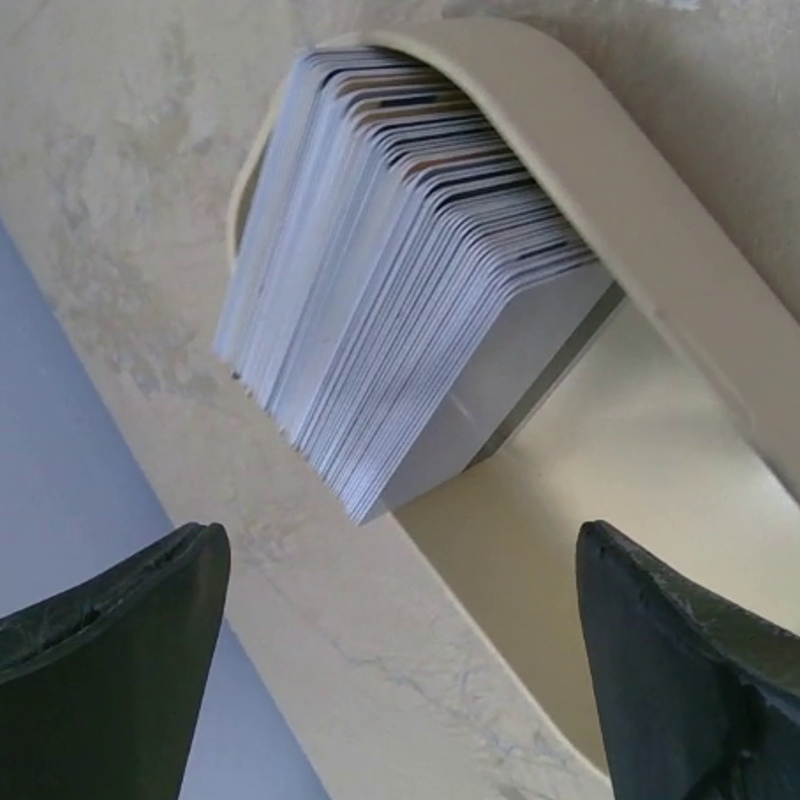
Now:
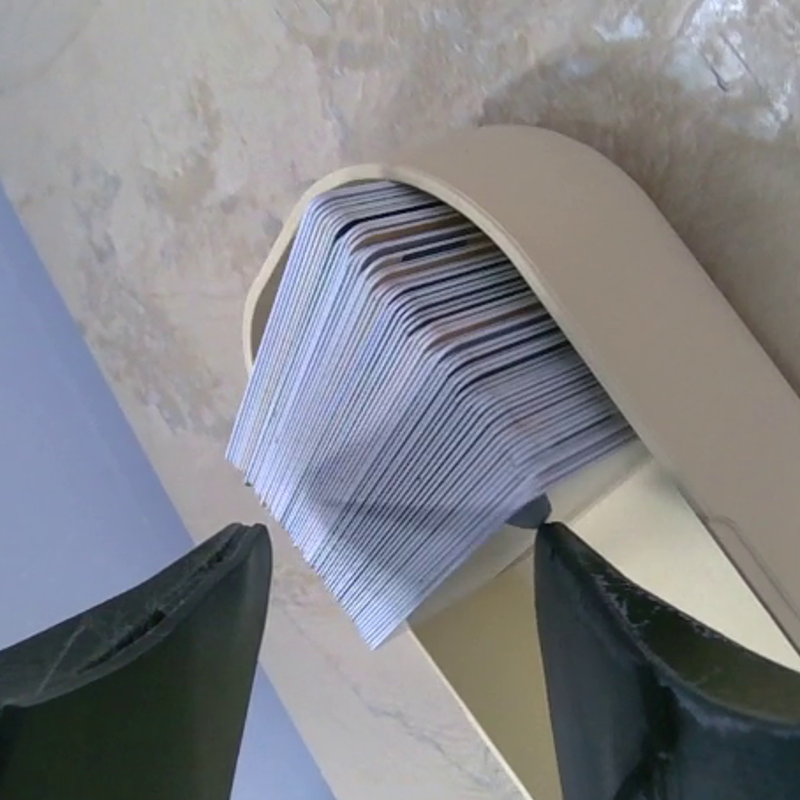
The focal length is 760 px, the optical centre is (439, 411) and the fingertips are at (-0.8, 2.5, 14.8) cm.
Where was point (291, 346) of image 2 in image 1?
[279, 210]
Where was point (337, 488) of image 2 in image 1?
[325, 347]
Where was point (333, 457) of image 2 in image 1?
[323, 314]
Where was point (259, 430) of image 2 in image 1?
[247, 312]
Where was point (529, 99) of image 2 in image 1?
[483, 0]
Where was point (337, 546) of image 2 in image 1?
[325, 411]
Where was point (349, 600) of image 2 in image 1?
[333, 475]
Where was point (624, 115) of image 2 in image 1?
[567, 4]
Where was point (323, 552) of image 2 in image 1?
[311, 422]
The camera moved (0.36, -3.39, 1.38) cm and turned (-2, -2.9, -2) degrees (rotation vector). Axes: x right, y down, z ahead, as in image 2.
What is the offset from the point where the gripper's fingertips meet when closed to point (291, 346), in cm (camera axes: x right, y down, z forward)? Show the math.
Match in image 1: (279, 210)
Lens distortion: small
Corrected for the turn = (279, 210) rotated by (2, 2.9, 2) degrees = (325, 178)
Disparity in y = 178 - 346 = -168 px
Pixels from centre = 178 - 411 = -233 px
Depth = (focal length * move down - pixels from centre * move ahead) / disparity = (760 * (-3.39) - (-233) * 1.38) / (-168) = (-2576.4 - (-321.54)) / (-168) = -2254.86 / (-168) = 13.4 cm
Right of the camera = (x - centre x) * depth / focal length = (291 - 439) * 13.4 / 760 = -2.6 cm
Down from the camera = (y - centre y) * depth / focal length = (346 - 411) * 13.4 / 760 = -1.1 cm
From the fingertips = (right, down, depth) - fingertips = (-2.6, -1.1, 13.4) - (-0.8, 2.5, 14.8) = (-1.8, -3.6, -1.4) cm
Between the fingers? no
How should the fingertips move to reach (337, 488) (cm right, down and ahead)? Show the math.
Match in image 1: (325, 347)
Lens distortion: small
Corrected for the turn = (325, 347) rotated by (2, 2.9, 2) degrees = (366, 317)
Disparity in y = 317 - 488 = -171 px
Pixels from centre = 317 - 411 = -94 px
Depth = (focal length * move down - pixels from centre * move ahead) / disparity = (760 * (-3.39) - (-94) * 1.38) / (-171) = (-2576.4 - (-129.72)) / (-171) = -2446.68 / (-171) = 14.3 cm
Right of the camera = (x - centre x) * depth / focal length = (337 - 439) * 14.3 / 760 = -1.9 cm
Down from the camera = (y - centre y) * depth / focal length = (488 - 411) * 14.3 / 760 = 1.4 cm
From the fingertips = (right, down, depth) - fingertips = (-1.9, 1.4, 14.3) - (-0.8, 2.5, 14.8) = (-1.1, -1.1, -0.5) cm
Between the fingers? maybe
